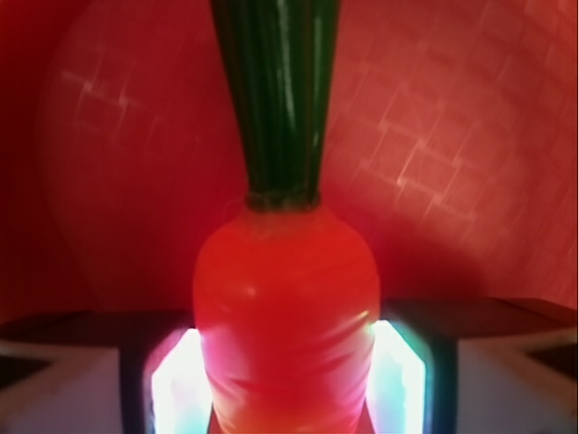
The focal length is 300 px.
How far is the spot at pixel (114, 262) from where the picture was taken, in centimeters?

7 cm from the camera.

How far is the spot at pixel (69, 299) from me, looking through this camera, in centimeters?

The depth is 7 cm.

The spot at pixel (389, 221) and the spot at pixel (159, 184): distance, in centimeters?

They're about 5 cm apart.

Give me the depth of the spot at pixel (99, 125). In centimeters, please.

Around 6 cm.

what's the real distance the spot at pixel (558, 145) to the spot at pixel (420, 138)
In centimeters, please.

Best guess: 3 cm.

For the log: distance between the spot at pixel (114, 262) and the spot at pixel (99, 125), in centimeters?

roughly 3 cm

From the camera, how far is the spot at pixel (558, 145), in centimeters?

Somewhere near 6 cm.

